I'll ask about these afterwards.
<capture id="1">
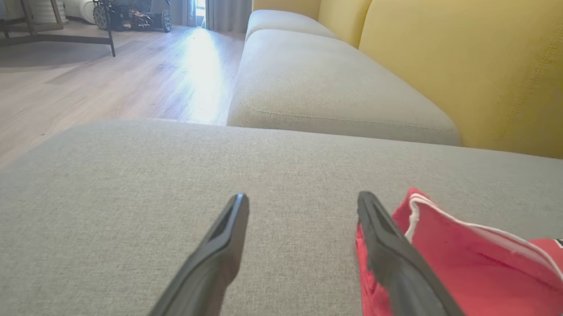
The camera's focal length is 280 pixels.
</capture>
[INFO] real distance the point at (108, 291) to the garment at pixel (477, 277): 0.263 m
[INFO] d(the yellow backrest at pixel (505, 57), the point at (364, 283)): 0.684 m
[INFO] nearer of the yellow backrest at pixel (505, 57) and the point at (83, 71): the yellow backrest at pixel (505, 57)
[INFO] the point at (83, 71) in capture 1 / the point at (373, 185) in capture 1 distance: 1.908 m
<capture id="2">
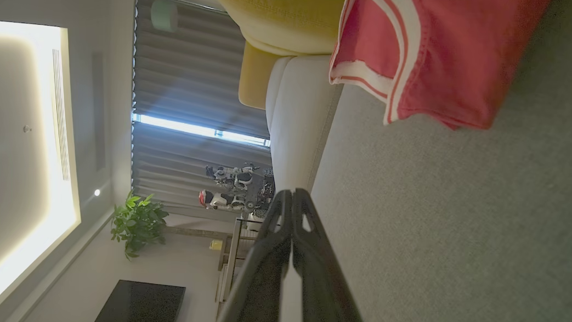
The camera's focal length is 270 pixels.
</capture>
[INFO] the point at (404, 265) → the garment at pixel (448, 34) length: 0.154 m
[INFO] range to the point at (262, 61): 2.812 m
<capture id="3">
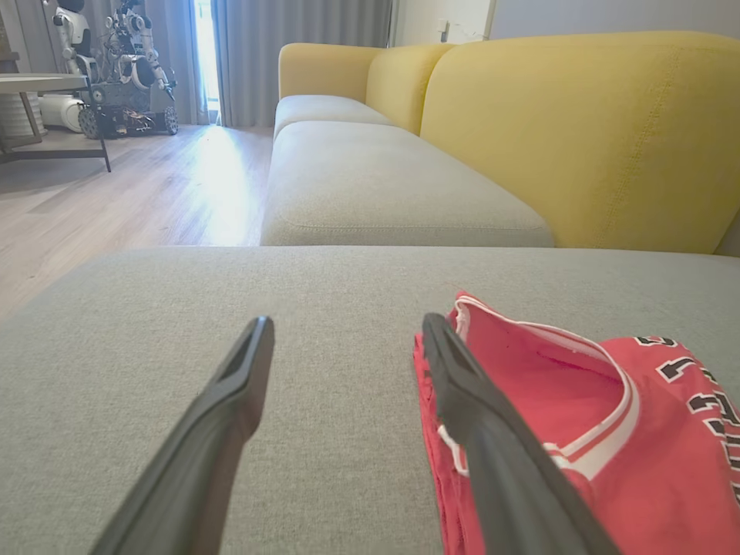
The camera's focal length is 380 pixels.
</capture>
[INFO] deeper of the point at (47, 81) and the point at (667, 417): the point at (47, 81)
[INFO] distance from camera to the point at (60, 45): 2.724 m
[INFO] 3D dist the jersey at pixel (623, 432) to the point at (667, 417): 0.049 m
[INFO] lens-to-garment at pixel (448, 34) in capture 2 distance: 0.141 m
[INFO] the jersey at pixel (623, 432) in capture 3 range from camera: 0.205 m
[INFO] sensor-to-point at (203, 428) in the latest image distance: 0.066 m
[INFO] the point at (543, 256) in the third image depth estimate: 0.508 m
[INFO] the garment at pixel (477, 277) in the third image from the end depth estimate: 0.190 m
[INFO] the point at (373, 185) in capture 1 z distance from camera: 0.302 m
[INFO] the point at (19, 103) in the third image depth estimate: 2.292 m
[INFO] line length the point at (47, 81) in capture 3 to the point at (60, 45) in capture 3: 1.682 m
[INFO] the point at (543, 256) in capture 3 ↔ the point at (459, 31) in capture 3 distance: 1.969 m
